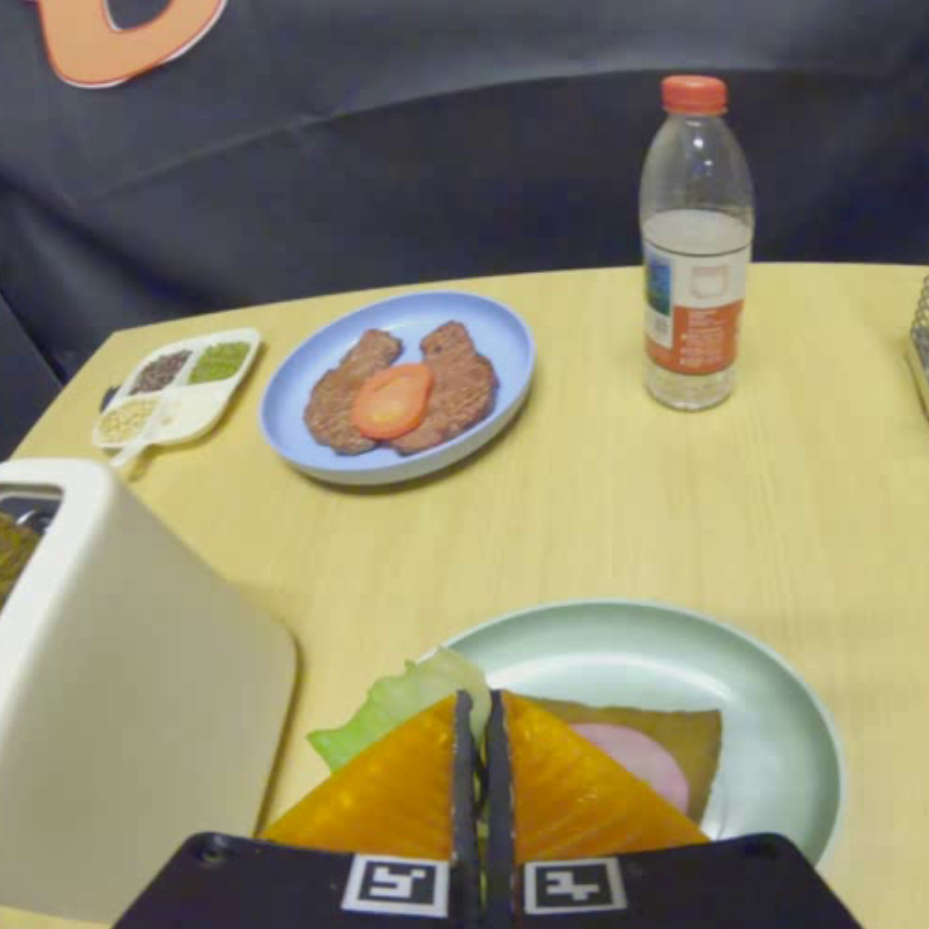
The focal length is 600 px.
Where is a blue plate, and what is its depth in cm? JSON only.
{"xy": [416, 312], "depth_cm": 48.6}
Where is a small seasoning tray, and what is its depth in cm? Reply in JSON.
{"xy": [177, 390], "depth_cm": 47.3}
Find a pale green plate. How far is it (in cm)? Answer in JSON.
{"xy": [638, 655], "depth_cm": 23.8}
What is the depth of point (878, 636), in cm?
22.8
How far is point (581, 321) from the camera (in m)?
0.473
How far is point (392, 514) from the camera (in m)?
0.350
